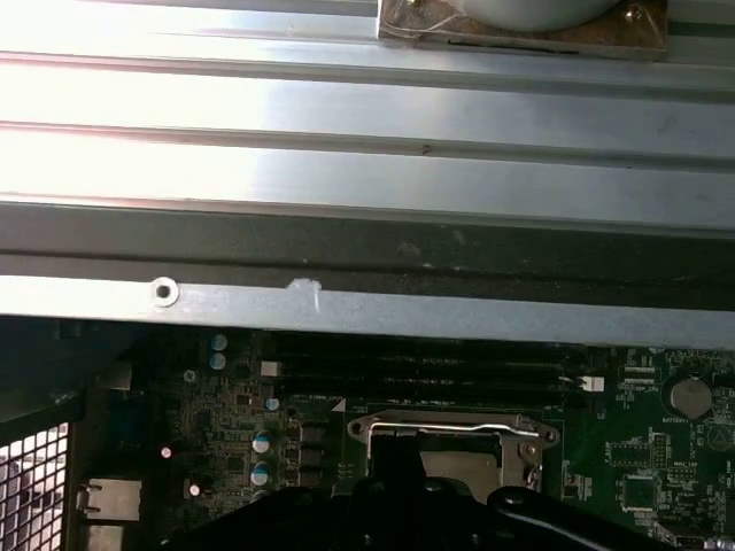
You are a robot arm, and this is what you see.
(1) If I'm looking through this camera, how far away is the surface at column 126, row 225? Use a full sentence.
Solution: Measured from the camera, the surface at column 126, row 225 is 0.073 m away.
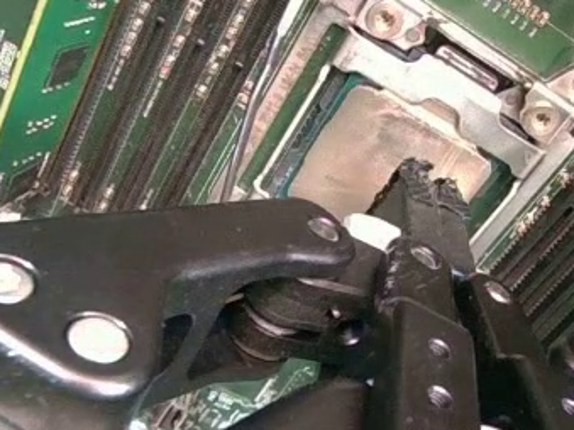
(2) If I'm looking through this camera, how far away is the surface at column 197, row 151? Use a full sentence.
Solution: Measured from the camera, the surface at column 197, row 151 is 0.183 m away.
